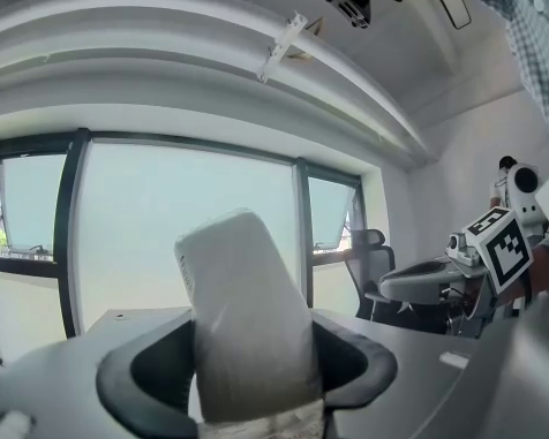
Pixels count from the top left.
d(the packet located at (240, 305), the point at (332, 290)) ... 1.8 m
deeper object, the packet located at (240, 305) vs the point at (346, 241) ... The point at (346, 241)
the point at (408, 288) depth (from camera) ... 0.2 m
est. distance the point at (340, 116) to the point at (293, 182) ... 0.7 m
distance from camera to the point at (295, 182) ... 1.5 m
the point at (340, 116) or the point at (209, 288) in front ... The point at (209, 288)
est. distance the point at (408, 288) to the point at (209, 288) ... 0.2 m
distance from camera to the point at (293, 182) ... 1.5 m
